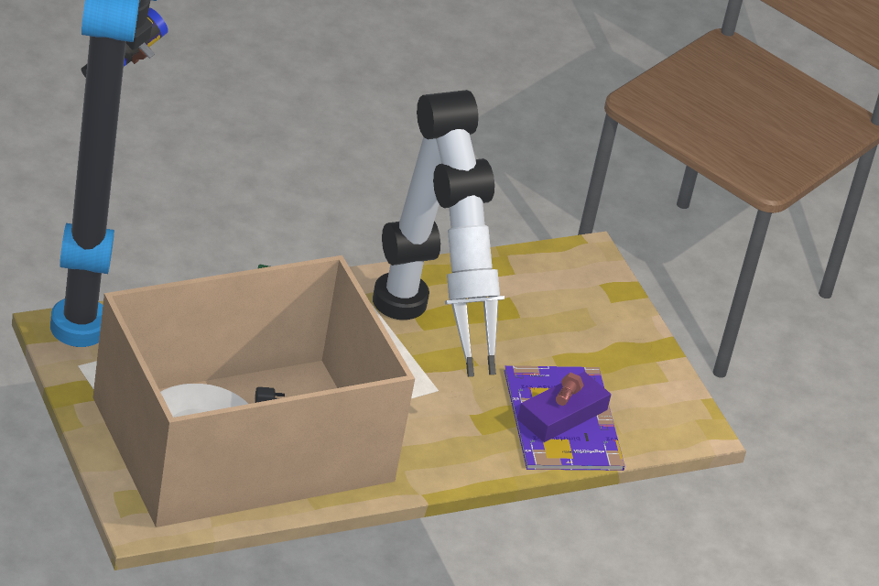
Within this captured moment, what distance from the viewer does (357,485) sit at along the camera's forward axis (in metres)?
4.938

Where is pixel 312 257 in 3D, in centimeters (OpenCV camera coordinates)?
(-26.0, -7.2, 645.1)

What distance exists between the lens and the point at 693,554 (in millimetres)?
5957

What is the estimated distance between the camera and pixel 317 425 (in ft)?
15.770

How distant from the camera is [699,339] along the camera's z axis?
6440mm

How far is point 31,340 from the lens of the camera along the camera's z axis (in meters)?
5.092

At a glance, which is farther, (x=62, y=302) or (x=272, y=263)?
(x=272, y=263)

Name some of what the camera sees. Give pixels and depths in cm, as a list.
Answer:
- charger [266,394]: 503.9 cm

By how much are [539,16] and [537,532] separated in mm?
1685

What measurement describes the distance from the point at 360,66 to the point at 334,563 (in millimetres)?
1548

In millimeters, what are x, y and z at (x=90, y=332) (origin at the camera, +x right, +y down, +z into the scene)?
(-563, 64, 5078)

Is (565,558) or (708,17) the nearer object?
(565,558)

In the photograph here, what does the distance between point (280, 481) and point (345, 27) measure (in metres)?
2.395

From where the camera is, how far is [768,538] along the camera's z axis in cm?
602.0

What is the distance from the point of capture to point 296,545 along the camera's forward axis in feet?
19.080

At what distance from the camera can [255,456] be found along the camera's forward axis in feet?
15.738

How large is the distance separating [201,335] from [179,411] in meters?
0.126

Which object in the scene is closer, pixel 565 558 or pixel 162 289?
pixel 162 289
